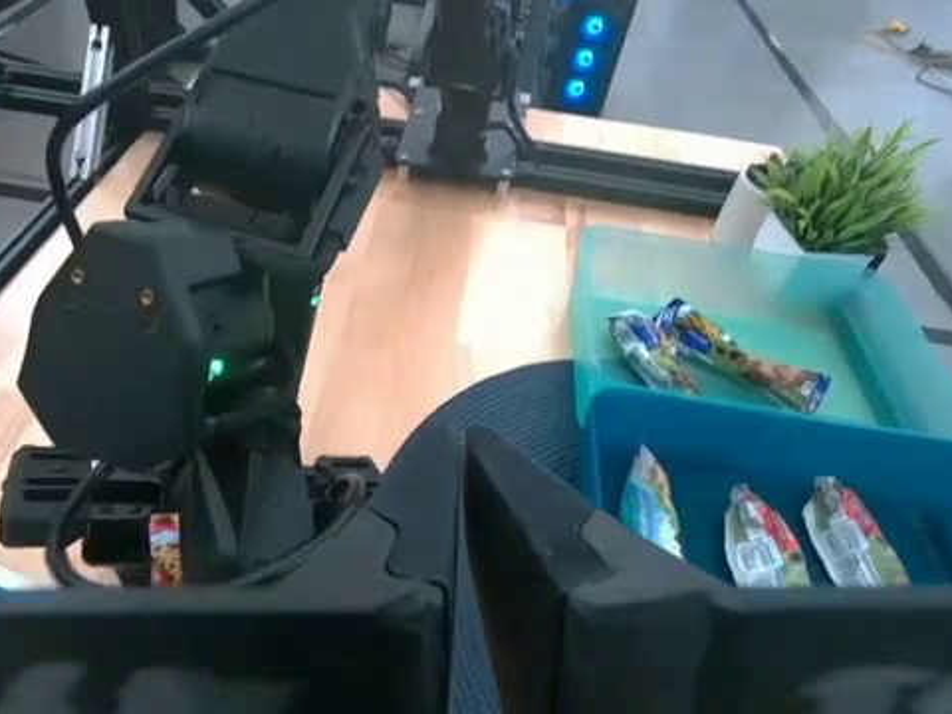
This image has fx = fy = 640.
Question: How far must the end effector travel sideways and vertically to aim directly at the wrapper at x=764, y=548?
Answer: Just 0.212 m to the right and 0.195 m down.

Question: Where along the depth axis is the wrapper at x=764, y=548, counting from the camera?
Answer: Somewhere near 0.392 m.

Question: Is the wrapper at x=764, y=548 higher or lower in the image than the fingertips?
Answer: The wrapper at x=764, y=548 is lower in the image.

